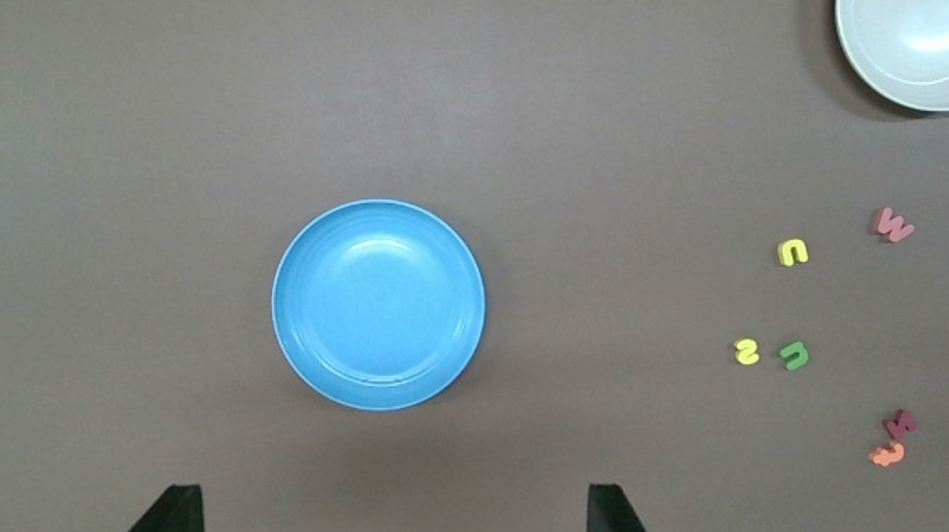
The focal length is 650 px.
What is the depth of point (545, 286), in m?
0.627
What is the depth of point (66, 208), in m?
0.621
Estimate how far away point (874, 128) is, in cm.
61.6
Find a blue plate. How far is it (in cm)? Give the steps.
Location: (378, 296)
Opposite edges: (272, 304), (484, 304)
Apparent size = 484 - 272 = 212 px
True size: about 19.6 cm
Depth = focal length * true size / apparent size = 650 * 19.6 / 212 = 60.1 cm
